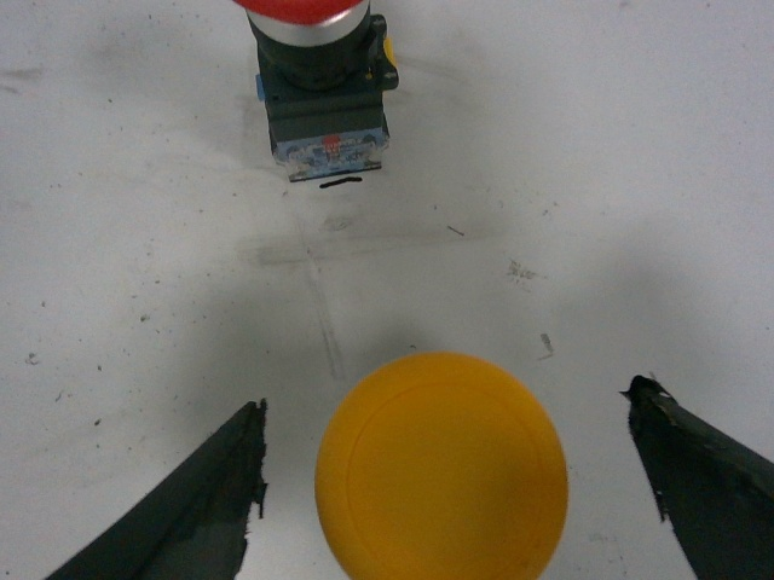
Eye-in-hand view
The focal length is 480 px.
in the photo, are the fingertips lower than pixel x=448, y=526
no
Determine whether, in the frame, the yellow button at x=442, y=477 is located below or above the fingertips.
below
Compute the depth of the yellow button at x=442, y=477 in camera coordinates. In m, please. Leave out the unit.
0.071
